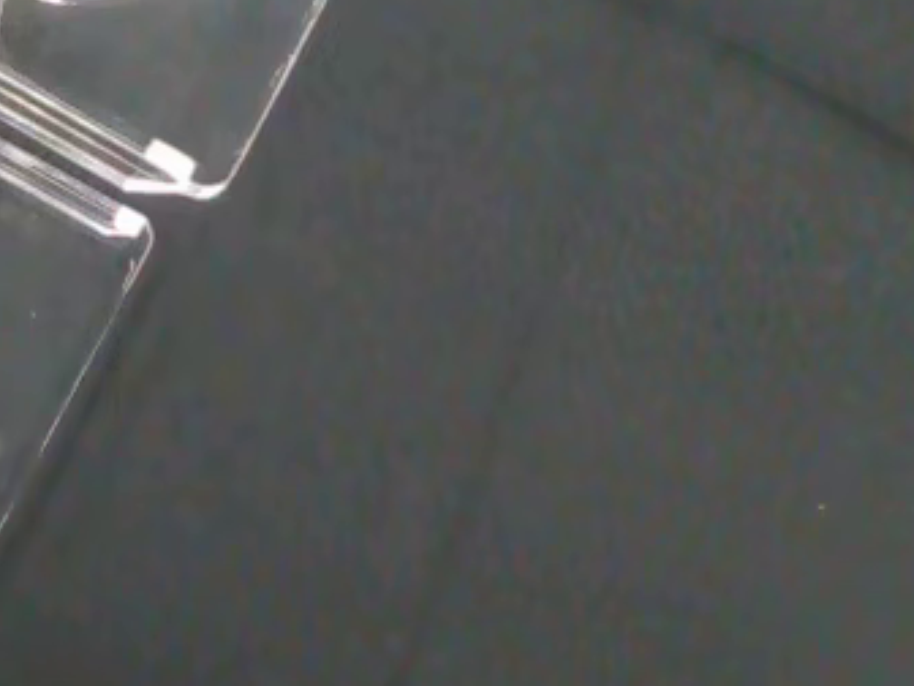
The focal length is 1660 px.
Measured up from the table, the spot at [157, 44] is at 0.18 m.
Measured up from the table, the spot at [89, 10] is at 0.18 m.
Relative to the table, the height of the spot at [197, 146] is 0.19 m.
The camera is 0.39 m above the table.
